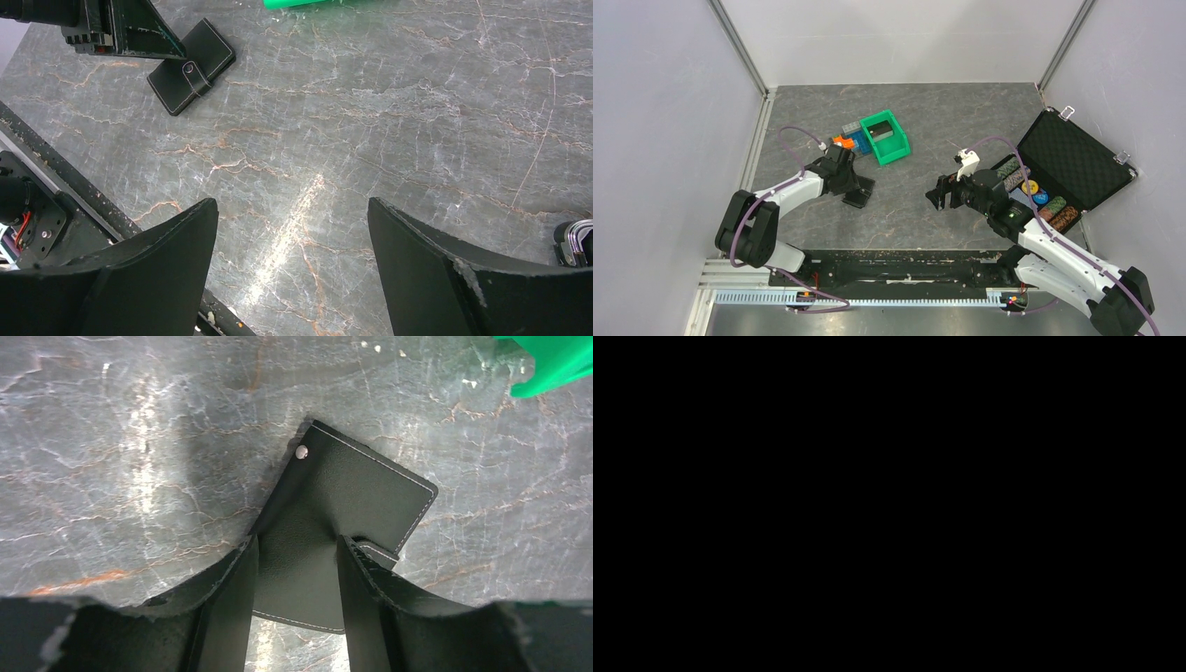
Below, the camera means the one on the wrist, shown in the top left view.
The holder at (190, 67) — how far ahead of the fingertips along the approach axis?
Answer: 22.9cm
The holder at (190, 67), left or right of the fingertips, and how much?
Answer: left 12.0cm
